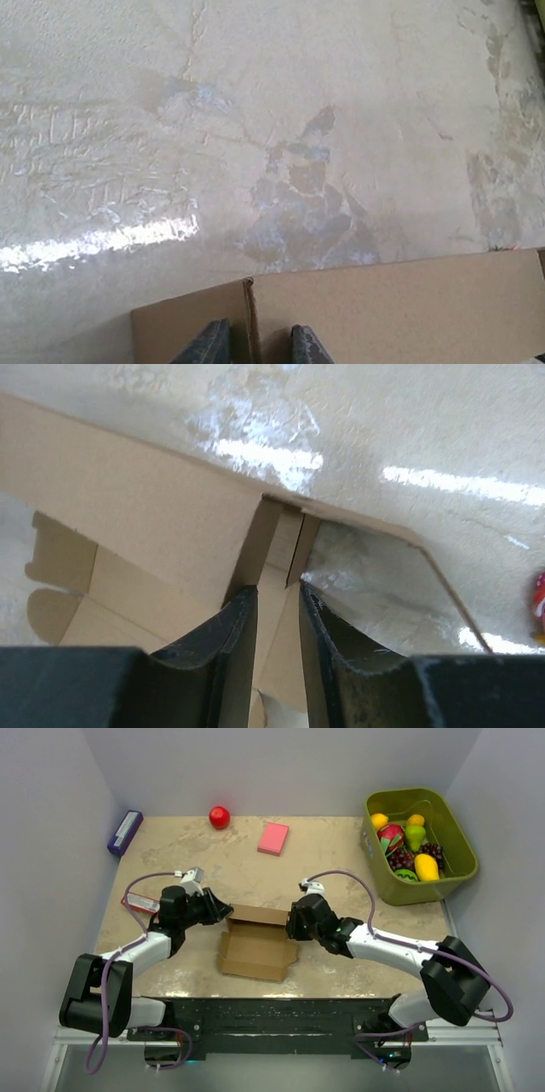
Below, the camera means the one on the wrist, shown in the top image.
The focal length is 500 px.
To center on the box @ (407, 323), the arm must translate right.
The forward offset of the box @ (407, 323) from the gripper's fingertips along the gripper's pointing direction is 0.02 m.
